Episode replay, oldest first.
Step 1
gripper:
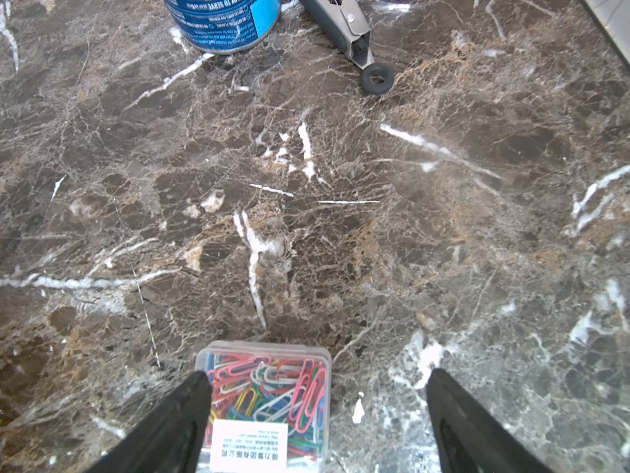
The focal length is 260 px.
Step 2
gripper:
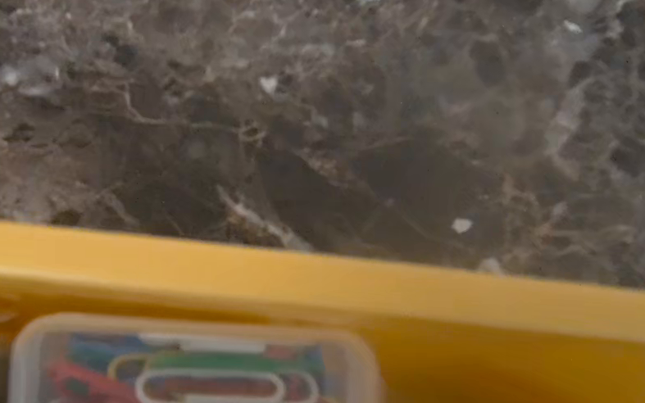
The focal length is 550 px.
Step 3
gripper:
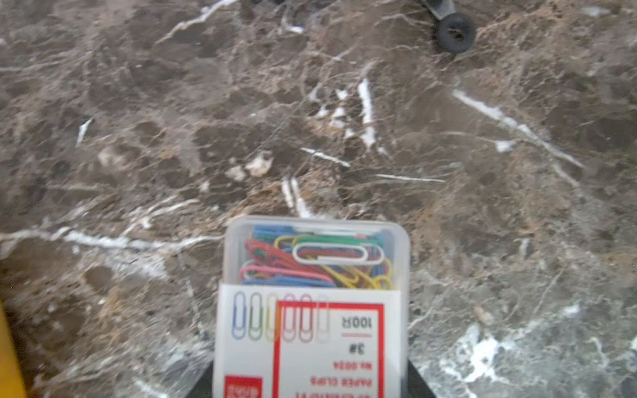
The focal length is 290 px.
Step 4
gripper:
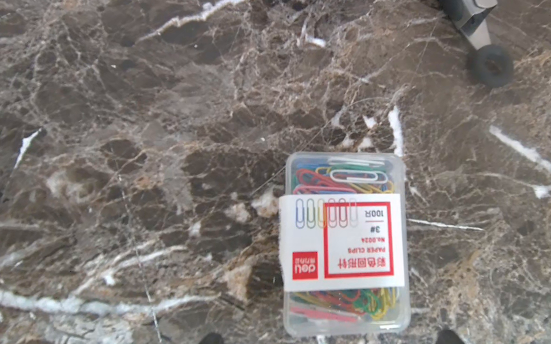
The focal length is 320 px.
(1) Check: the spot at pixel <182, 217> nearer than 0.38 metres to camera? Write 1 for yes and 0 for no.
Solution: 1
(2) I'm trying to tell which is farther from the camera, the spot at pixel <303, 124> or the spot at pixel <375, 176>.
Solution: The spot at pixel <303, 124>.
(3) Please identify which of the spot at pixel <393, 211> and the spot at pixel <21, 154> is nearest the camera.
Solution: The spot at pixel <393, 211>.
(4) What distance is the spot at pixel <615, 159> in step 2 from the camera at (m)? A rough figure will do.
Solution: 0.15 metres.
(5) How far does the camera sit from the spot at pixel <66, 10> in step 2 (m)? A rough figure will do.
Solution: 0.13 metres.
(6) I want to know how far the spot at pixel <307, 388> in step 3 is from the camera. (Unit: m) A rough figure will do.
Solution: 0.07 metres.
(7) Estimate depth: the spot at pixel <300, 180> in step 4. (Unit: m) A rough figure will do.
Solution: 0.13 metres.
